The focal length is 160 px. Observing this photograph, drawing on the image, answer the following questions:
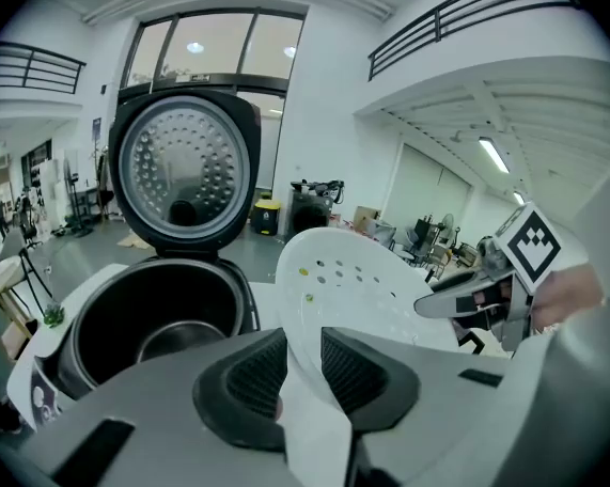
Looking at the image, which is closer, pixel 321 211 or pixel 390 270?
pixel 390 270

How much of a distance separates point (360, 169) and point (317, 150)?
889 mm

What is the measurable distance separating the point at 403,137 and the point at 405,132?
0.110m

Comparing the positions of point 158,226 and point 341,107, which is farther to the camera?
point 341,107

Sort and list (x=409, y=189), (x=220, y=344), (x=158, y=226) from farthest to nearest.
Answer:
(x=409, y=189) > (x=158, y=226) > (x=220, y=344)

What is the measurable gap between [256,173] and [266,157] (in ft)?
9.678

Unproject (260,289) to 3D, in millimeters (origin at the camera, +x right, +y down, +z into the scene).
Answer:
(-144, 149, 494)

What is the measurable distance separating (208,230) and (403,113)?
3.569 m

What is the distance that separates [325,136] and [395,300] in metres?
3.016

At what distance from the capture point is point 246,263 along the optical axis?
1.919 m

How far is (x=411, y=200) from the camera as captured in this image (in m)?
3.387

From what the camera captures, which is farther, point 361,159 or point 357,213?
point 357,213

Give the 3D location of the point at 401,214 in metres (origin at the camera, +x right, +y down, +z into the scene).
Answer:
(2.269, -0.708, 3.472)

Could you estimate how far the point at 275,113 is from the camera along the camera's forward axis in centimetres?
240.4

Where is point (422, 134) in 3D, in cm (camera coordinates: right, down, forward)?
(254.0, -240.0, 267.1)

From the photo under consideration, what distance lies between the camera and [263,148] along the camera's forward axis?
2.642 m

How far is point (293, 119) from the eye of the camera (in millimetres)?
2309

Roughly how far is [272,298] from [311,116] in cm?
296.1

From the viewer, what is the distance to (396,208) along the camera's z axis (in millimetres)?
3392

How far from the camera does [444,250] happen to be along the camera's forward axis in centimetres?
315.4

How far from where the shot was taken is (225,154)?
0.709ft

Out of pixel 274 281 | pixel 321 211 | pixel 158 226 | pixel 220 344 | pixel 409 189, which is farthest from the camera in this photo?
pixel 409 189

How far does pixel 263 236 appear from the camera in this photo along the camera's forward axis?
2.655 metres
